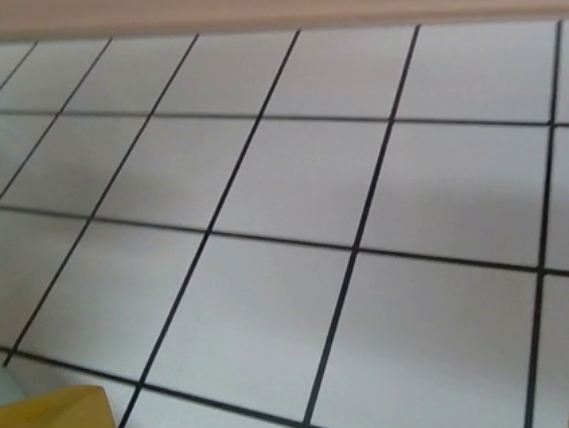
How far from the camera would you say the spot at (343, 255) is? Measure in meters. 0.304 m from the camera.
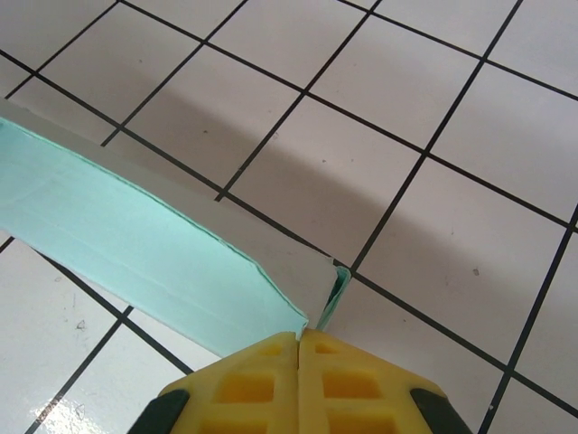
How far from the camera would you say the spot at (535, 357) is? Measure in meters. 0.195 m from the camera.
